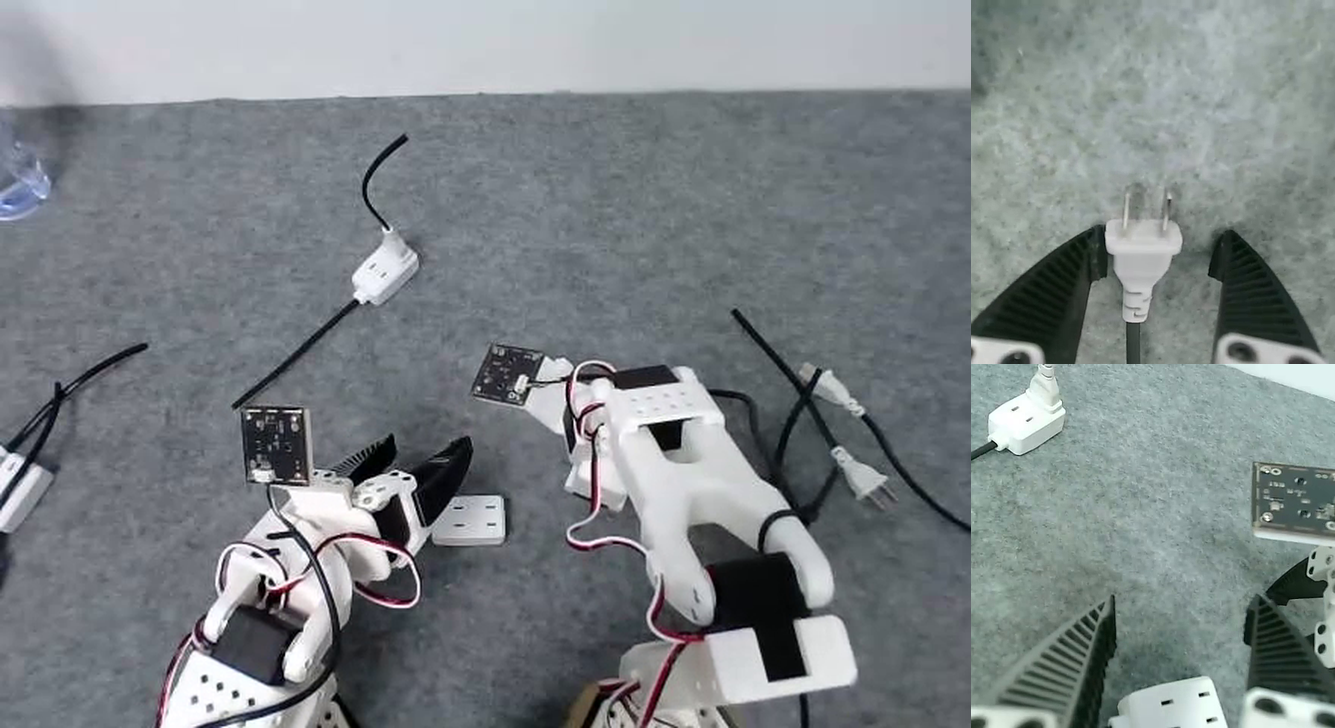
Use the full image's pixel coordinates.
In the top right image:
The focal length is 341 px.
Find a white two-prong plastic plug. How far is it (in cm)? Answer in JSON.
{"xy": [1144, 240], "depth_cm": 10.7}
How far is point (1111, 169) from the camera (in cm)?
10.7
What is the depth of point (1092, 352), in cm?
14.0
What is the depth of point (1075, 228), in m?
0.116
